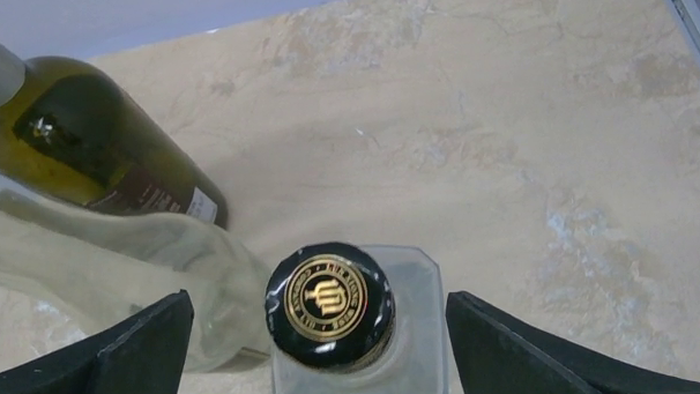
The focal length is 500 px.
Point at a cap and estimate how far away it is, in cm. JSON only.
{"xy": [329, 304], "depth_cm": 10.8}
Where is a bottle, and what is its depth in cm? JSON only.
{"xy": [67, 135], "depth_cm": 23.3}
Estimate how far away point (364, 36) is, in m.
0.467
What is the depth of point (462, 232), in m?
0.389
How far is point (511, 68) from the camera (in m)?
0.434
